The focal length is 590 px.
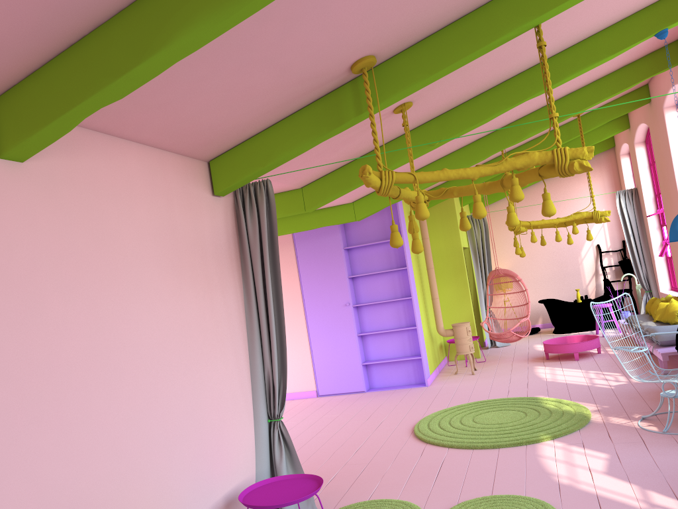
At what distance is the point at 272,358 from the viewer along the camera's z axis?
488cm

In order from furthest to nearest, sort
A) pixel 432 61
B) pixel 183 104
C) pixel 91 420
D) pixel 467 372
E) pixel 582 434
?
pixel 467 372
pixel 582 434
pixel 432 61
pixel 183 104
pixel 91 420

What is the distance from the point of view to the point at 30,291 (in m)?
2.89

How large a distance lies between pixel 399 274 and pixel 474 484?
4903 millimetres

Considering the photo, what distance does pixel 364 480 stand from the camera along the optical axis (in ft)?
17.4

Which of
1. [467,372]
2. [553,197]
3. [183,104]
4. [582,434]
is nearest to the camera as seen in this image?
[183,104]

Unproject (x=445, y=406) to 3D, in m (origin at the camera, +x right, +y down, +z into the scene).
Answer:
(1.38, 1.89, 7.63)

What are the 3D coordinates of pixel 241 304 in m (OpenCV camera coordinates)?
(-0.82, 0.36, 4.92)

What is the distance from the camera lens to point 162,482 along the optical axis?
3.60m

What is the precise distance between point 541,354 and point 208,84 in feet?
28.1

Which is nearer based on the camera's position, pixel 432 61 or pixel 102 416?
pixel 102 416

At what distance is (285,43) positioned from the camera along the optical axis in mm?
3463

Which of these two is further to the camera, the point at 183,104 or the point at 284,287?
the point at 284,287

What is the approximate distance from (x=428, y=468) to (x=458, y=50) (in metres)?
3.60

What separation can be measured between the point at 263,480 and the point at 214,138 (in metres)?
2.55

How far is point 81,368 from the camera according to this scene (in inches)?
123

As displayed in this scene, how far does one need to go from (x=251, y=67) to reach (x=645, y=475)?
410cm

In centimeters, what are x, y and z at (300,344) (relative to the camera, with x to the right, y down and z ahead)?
(-63, 139, 974)

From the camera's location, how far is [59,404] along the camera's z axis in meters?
2.95

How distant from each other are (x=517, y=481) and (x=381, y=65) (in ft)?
11.2

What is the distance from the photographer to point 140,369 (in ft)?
11.7

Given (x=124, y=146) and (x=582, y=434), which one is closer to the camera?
(x=124, y=146)

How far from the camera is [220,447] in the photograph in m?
4.28
